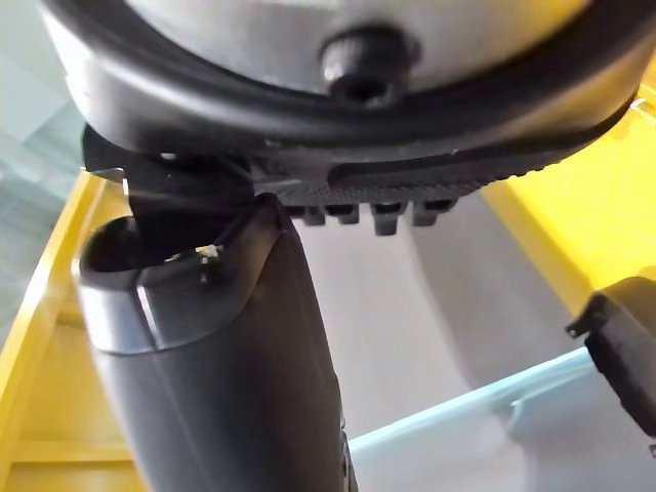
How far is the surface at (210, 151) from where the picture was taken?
About 6.3 centimeters from the camera.

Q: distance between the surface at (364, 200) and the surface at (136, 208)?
roughly 5.5 centimeters

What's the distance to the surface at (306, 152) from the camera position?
That's 6.0 centimeters.

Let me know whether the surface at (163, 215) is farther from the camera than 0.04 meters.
Yes.

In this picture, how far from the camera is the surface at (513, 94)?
5.4 centimeters, roughly.

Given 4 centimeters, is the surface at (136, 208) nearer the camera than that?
No.

